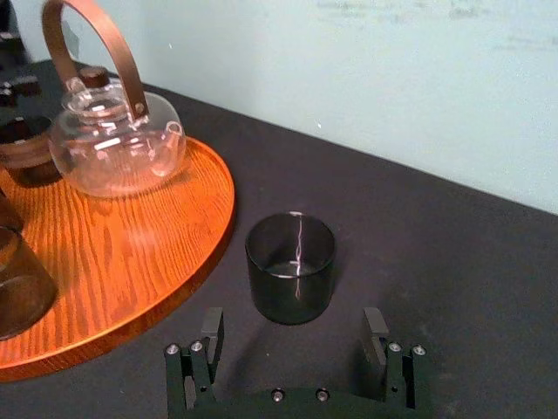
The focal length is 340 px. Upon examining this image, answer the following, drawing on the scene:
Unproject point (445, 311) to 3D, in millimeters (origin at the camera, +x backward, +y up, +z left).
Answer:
(-265, -75, -128)

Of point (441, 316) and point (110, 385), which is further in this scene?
point (441, 316)

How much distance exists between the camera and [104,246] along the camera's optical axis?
323 millimetres

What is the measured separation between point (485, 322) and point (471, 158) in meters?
0.195

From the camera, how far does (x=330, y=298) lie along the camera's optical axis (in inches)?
10.64

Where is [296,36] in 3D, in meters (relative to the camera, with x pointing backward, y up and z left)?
(-0.412, 0.215, -0.018)

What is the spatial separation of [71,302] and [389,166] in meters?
0.357

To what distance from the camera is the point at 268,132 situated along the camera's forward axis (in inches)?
19.21

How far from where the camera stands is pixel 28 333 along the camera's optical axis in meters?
0.256

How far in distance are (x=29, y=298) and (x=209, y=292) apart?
132mm

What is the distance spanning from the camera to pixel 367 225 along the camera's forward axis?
34.0cm

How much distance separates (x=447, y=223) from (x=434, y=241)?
31mm

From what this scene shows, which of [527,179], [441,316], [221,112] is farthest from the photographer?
[221,112]

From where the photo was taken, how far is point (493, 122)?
0.343 meters

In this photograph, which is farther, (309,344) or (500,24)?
(500,24)

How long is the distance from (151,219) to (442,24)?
1.116 ft

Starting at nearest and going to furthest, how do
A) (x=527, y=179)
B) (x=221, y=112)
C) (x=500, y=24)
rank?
(x=500, y=24) < (x=527, y=179) < (x=221, y=112)

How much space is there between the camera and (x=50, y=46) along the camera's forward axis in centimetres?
34.8

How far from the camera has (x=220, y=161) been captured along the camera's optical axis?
40.5 cm

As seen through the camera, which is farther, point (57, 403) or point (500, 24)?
point (500, 24)

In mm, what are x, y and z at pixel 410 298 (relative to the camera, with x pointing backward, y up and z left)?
(-275, -67, -104)

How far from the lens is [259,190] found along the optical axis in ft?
1.266

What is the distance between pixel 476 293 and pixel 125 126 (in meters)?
0.351
